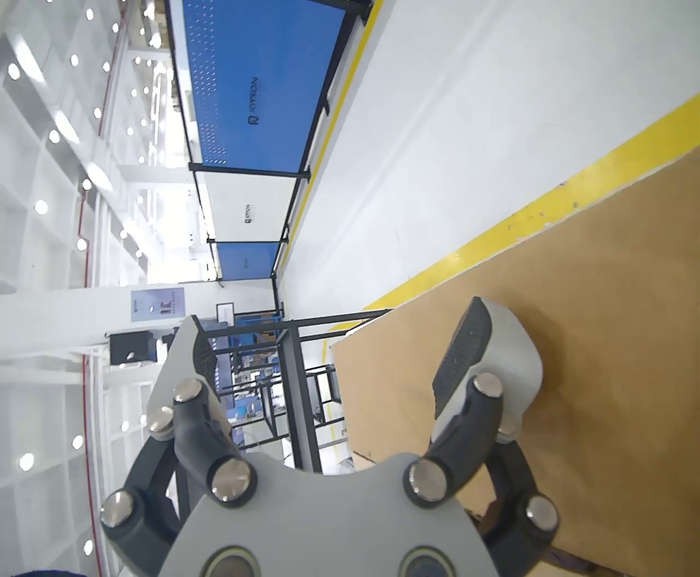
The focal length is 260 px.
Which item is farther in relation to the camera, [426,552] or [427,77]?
[427,77]

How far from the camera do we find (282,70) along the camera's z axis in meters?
1.606

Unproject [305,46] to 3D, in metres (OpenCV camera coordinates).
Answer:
(-0.209, -1.506, 1.498)

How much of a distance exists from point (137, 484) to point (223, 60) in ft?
6.910

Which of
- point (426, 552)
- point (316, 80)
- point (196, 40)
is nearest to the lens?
point (426, 552)

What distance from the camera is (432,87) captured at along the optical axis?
43.59 inches

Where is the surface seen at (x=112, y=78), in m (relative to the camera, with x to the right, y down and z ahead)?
(-3.818, -3.647, 4.015)

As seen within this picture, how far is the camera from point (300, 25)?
1387mm

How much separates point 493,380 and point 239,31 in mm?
2048

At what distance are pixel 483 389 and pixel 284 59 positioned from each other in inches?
83.85

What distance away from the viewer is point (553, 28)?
2.138ft

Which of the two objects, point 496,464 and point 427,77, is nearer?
point 496,464

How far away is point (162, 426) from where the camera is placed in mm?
74

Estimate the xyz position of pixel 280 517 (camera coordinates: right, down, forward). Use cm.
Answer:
(-1.2, 4.3, 5.1)

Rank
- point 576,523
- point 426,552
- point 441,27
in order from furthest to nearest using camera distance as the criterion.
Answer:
point 441,27
point 576,523
point 426,552

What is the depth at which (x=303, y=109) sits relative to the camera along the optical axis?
1887 millimetres

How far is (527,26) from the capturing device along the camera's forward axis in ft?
2.335

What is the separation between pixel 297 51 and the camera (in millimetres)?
1518

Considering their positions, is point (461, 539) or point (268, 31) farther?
point (268, 31)

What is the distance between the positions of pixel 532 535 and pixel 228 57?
7.026 feet

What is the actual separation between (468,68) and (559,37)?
339mm

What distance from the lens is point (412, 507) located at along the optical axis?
5.2 cm

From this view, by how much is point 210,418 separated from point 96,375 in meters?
5.284
